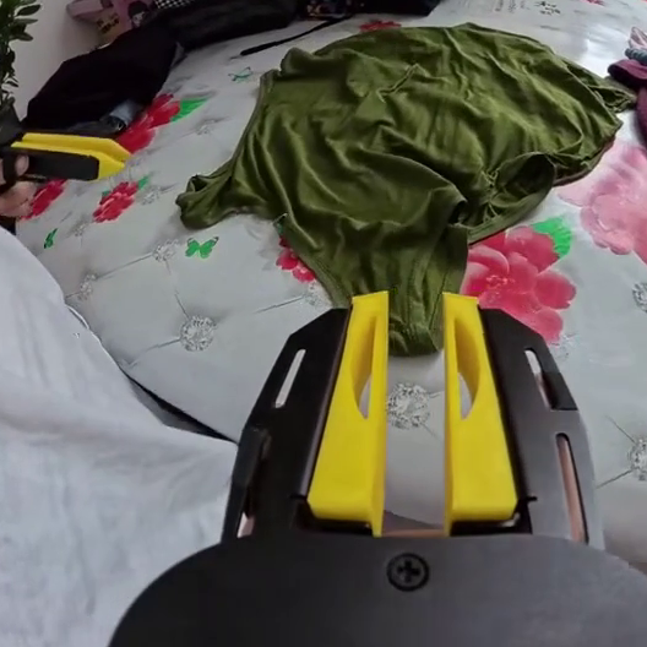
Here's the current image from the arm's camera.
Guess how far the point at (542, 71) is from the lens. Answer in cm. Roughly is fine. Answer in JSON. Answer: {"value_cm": 38}
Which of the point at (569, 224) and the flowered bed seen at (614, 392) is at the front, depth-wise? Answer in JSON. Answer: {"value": "flowered bed seen at (614, 392)"}
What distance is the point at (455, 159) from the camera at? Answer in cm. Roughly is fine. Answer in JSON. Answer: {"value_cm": 33}
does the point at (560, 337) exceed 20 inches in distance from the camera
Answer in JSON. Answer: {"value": false}
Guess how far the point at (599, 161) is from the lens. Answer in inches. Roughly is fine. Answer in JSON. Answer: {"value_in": 12}
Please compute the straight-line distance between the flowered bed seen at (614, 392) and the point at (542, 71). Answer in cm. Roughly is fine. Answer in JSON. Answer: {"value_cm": 50}
